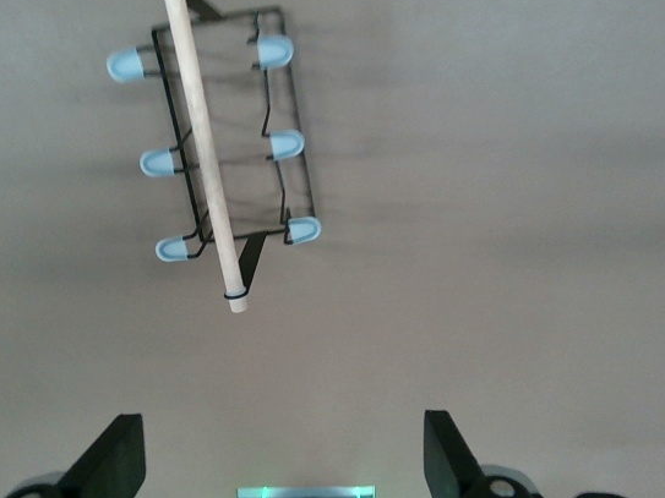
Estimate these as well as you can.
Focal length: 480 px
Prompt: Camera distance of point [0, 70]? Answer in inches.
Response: Roughly 18.3 in.

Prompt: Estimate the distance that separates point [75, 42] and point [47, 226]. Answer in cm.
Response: Roughly 20.5 cm.

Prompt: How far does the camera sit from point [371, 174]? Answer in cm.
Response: Roughly 52.1 cm.

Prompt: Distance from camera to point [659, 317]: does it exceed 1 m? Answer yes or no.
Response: No.

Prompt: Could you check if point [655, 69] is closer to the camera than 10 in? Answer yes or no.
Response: No.

